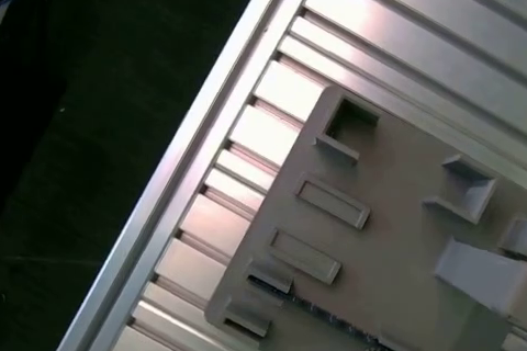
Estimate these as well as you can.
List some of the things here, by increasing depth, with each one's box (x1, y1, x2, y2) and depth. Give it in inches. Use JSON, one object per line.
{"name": "gray plastic block", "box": [423, 155, 496, 224], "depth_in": 12.8}
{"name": "gray plastic block", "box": [295, 174, 370, 229], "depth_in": 12.8}
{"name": "gray plastic block", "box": [315, 102, 379, 166], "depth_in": 13.2}

